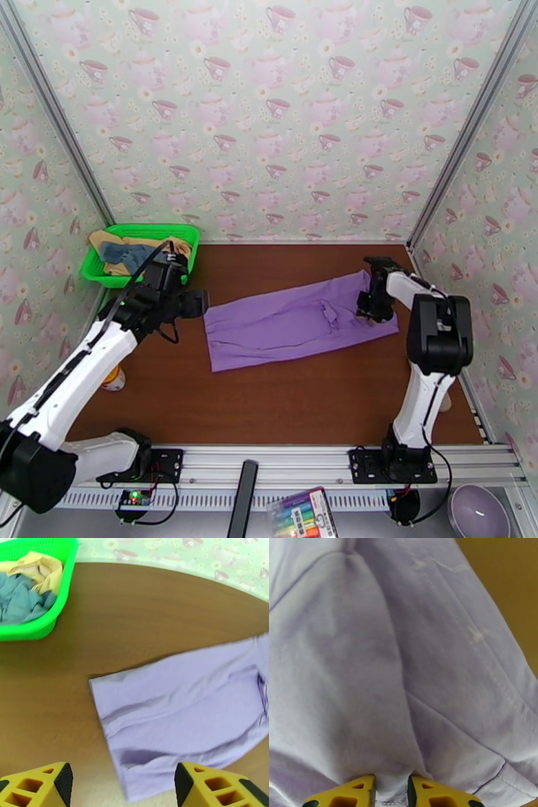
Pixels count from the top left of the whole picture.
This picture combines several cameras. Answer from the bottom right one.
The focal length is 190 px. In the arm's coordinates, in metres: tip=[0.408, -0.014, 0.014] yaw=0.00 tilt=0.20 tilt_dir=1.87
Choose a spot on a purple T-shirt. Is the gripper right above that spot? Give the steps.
Purple T-shirt: pixel (358, 670)
Spot straight below the gripper: (400, 777)
Offset right in the image ≈ -0.017 m
Offset up in the image ≈ 0.056 m
Image right, in the arm's axes = (cos(yaw), sin(yaw)) = (cos(0.00), sin(0.00)) = (1.000, 0.000)
Image up, in the arm's axes = (-sin(yaw), cos(yaw)) = (0.000, 1.000)
Move = offset right · image right + offset up · image up = -0.017 · (1.000, 0.000) + 0.056 · (0.000, 1.000) = (-0.017, 0.056) m
Goal = tip + move = (0.408, -0.014) + (-0.017, 0.056) = (0.391, 0.042) m
Distance to move = √((-0.017)² + 0.056²) = 0.059 m
Lined up (within 0.02 m)? 0.059 ≥ 0.02, so no
